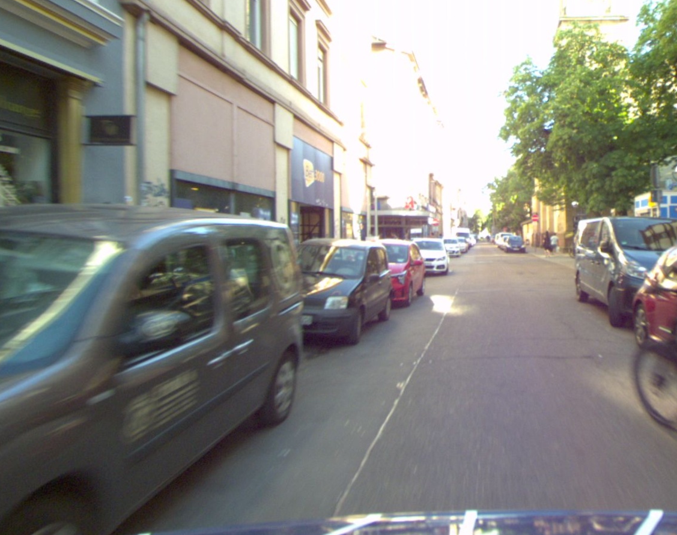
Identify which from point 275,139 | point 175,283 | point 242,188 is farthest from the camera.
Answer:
point 275,139

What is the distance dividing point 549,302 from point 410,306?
3.40m

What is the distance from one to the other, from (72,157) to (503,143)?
77.3ft

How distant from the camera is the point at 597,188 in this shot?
875 inches

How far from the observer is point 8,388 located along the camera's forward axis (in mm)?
2816

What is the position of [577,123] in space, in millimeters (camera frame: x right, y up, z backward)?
(10401, 6228, -21741)

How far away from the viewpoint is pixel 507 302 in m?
12.7

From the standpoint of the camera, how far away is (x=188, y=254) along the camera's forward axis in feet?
12.3

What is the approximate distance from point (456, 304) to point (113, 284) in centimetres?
1093

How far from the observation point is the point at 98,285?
2.99 m

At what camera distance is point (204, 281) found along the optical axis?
3811 mm

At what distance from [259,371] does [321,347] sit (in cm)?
361

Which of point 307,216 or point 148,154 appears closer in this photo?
point 148,154

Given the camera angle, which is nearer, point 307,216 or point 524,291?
point 524,291

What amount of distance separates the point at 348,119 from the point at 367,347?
15485 millimetres

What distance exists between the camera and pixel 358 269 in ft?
32.2

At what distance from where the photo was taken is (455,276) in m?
21.6

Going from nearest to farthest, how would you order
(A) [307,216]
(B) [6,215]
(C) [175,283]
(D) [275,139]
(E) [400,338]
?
1. (C) [175,283]
2. (B) [6,215]
3. (E) [400,338]
4. (D) [275,139]
5. (A) [307,216]

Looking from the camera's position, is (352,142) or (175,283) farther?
(352,142)

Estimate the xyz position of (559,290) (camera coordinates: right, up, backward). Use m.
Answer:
(6.57, -0.72, -15.16)

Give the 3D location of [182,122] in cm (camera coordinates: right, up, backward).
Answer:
(-257, 257, -1050)

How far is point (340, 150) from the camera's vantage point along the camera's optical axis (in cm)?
2070

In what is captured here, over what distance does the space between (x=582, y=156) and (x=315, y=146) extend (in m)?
14.9
